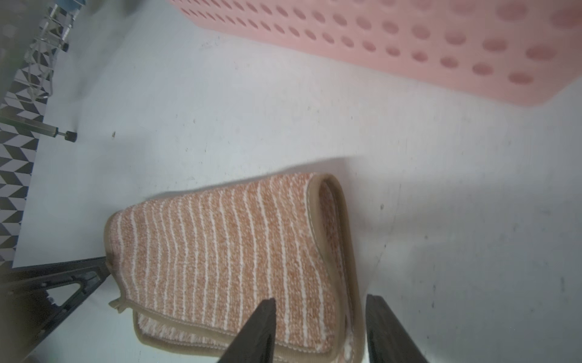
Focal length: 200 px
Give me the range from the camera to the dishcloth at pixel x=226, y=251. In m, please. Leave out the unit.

0.157

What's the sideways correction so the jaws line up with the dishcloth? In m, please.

left 0.058

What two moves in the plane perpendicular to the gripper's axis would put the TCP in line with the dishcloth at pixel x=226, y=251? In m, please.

left 0.058; down 0.025

